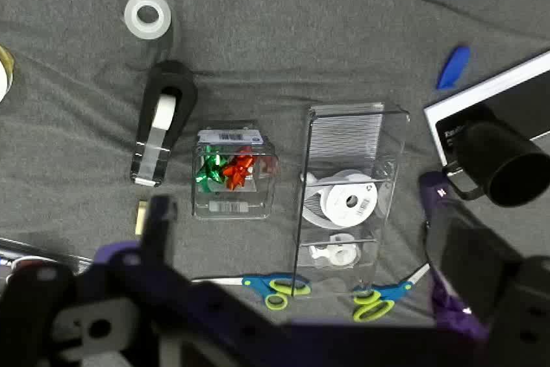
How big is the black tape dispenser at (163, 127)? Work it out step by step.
Real size ≈ 16.3 cm
Edges: (150, 186), (178, 62)
Size in the image = √((178 - 150)² + (186 - 62)²) = 127 px
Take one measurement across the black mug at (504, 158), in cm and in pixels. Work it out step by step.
Real size ≈ 9.7 cm
Edges: (495, 203), (511, 128)
Size in the image = √((511 - 495)² + (203 - 128)²) = 77 px
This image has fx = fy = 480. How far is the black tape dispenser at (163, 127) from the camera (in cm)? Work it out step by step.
Distance = focal length · real size / size in the image = 480 · 16.3 / 127 = 61.6 cm
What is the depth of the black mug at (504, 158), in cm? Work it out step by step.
Distance = focal length · real size / size in the image = 480 · 9.7 / 77 = 60.5 cm
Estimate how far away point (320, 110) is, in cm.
64.7
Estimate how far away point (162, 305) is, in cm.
9.4
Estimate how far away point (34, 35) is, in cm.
56.8
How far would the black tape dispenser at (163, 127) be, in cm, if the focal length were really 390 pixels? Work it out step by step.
Distance = focal length · real size / size in the image = 390 · 16.3 / 127 = 50.1 cm
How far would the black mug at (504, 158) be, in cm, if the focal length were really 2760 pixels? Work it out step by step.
Distance = focal length · real size / size in the image = 2760 · 9.7 / 77 = 347.7 cm
